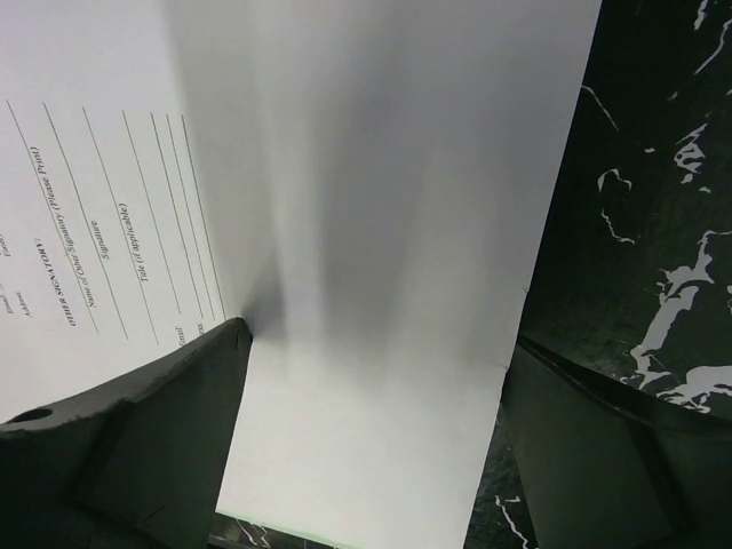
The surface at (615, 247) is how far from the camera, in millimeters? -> 125
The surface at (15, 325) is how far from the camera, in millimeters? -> 190
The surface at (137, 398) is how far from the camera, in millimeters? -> 82
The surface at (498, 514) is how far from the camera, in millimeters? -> 201
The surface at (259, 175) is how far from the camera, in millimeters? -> 128
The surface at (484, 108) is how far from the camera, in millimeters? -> 110
